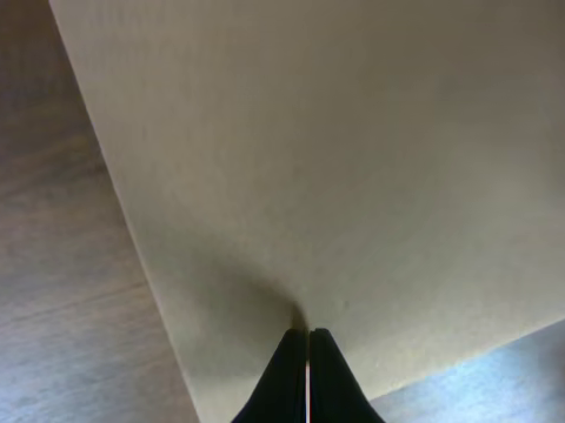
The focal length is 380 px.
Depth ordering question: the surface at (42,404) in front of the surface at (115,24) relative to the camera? no
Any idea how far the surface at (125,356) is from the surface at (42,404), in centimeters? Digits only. 4.9
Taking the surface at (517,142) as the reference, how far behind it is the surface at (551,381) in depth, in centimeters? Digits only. 5.9
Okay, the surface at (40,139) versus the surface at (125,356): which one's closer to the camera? surface at (40,139)
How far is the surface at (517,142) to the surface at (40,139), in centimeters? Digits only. 25.8
